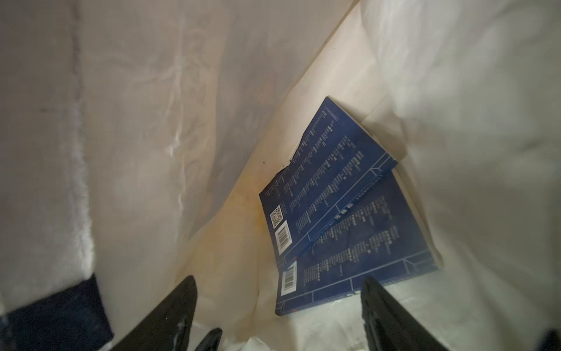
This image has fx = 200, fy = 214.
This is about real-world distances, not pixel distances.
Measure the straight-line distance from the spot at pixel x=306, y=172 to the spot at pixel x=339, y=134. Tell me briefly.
Estimated: 6.1cm.

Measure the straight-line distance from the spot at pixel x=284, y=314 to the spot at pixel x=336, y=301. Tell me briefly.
Estimated: 7.6cm.

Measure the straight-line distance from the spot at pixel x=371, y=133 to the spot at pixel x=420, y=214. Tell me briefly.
Estimated: 9.2cm.

